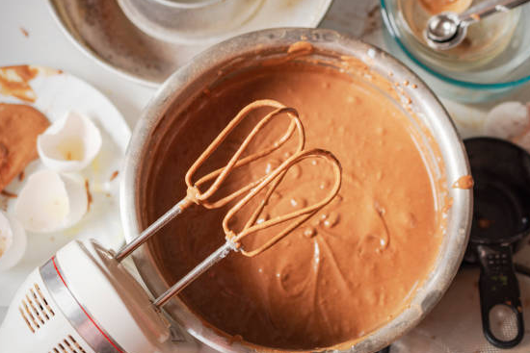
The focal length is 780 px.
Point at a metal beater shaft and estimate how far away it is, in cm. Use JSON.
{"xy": [196, 272], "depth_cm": 37.5}
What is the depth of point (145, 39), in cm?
50.1
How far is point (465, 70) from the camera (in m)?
0.49
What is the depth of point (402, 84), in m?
0.42
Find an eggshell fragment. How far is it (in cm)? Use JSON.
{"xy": [522, 128], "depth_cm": 48.9}
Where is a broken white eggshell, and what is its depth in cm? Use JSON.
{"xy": [51, 201], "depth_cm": 47.5}
